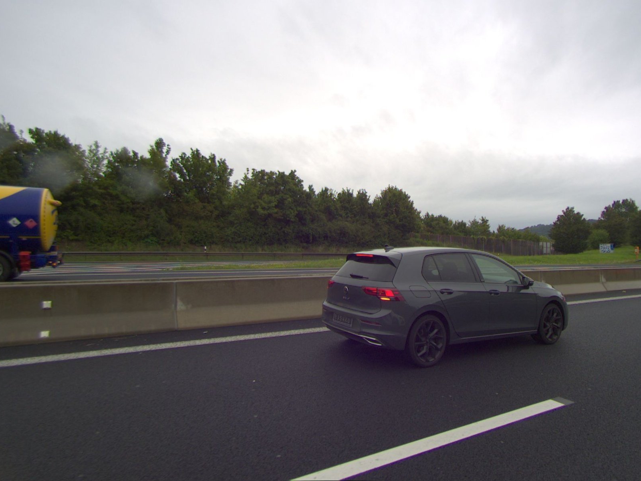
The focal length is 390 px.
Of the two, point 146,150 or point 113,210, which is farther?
point 146,150

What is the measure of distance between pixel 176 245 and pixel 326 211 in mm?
24358

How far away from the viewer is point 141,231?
40.7m

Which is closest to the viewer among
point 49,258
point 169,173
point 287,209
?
point 49,258

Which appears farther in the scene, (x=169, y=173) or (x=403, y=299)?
(x=169, y=173)

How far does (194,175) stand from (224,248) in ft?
29.5

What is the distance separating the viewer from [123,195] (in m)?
40.6

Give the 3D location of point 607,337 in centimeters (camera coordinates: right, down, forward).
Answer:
(471, 152, 628)

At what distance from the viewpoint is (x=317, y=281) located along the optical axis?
4587mm

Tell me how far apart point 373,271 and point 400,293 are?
41 centimetres

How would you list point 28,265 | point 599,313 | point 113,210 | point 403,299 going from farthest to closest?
1. point 113,210
2. point 28,265
3. point 599,313
4. point 403,299

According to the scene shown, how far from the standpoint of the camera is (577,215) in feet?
207

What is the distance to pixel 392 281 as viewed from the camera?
4.68 metres

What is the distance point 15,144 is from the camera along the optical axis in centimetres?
3548

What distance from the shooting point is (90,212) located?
593 inches

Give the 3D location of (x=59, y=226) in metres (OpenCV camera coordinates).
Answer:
(-9.47, -0.49, 14.65)

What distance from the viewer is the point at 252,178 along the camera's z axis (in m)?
54.8

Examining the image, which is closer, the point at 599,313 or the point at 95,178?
the point at 599,313

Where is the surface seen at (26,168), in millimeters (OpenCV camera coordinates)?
(-29175, -6858, 40350)

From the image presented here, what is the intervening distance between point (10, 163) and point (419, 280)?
41092 mm

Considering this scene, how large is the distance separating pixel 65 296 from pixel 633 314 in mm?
11182

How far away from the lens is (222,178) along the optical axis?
162ft

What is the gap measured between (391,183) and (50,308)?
214 ft
